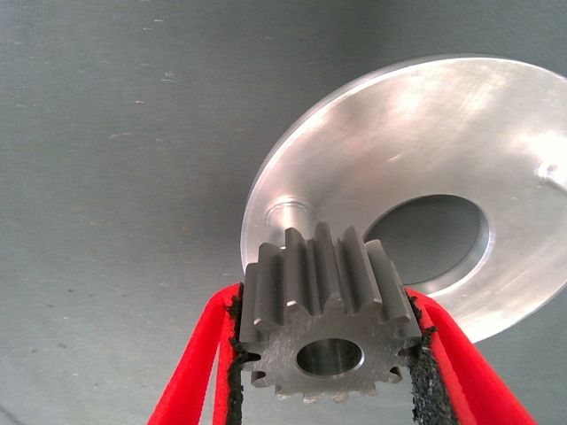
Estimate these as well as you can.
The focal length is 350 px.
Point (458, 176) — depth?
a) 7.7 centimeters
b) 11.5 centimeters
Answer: b
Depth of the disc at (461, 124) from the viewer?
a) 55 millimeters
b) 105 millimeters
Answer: b
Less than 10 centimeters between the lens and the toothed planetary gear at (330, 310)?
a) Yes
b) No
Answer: a
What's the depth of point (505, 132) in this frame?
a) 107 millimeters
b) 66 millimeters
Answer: a
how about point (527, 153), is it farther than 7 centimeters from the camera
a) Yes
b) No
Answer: a
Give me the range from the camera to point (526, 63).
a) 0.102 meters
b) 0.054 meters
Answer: a
